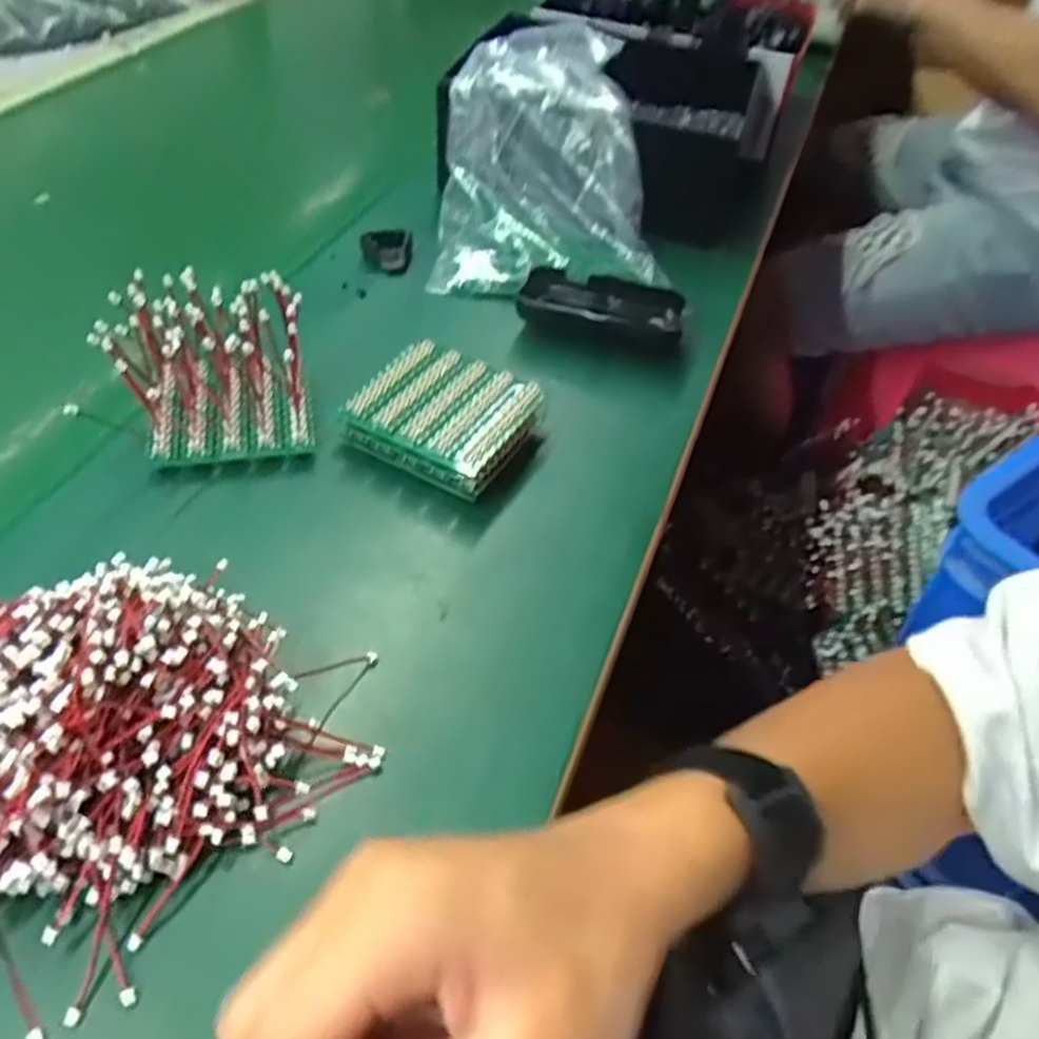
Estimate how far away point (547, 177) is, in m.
0.557
